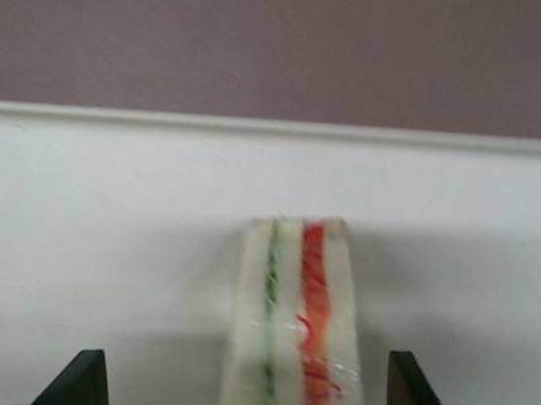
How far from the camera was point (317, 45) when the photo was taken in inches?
9.43

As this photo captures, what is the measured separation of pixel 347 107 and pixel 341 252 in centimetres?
7.5

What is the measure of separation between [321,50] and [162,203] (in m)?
0.110

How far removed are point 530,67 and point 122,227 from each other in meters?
0.224

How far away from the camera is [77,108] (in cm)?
23.5

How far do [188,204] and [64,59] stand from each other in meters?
0.092

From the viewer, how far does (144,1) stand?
235 mm

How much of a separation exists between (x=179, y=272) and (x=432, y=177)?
0.452 feet

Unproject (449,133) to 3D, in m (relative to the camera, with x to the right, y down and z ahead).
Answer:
(0.092, -0.036, 0.245)

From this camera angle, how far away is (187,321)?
24.7 centimetres

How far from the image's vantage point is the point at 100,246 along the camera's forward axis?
0.242 meters

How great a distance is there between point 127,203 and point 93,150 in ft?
0.098

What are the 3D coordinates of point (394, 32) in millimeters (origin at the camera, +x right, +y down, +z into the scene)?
(63, -85, 240)

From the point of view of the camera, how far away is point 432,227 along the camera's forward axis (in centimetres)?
24.8

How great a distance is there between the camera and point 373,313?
250 mm

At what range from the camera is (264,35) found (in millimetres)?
238

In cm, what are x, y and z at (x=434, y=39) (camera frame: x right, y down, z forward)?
(8.3, -8.3, 24.1)

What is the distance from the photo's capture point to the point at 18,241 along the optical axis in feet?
0.789
